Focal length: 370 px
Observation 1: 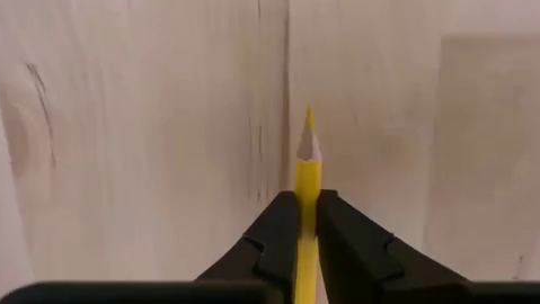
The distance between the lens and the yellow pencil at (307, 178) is 104 millimeters.
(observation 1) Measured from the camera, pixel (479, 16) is 105 millimeters away.
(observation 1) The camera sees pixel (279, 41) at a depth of 109 millimeters.
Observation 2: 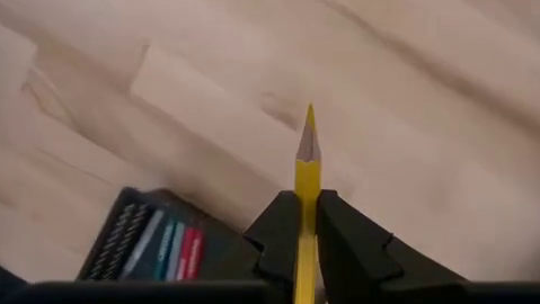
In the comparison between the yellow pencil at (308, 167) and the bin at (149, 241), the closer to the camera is the yellow pencil.
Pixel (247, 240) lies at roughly 73 millimeters from the camera.
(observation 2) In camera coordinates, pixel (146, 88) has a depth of 281 millimeters.
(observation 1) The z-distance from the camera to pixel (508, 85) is 110 millimeters.
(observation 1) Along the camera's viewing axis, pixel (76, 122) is 117 millimeters out.
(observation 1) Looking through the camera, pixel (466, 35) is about 107 millimeters away.
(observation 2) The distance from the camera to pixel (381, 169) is 276 millimeters.
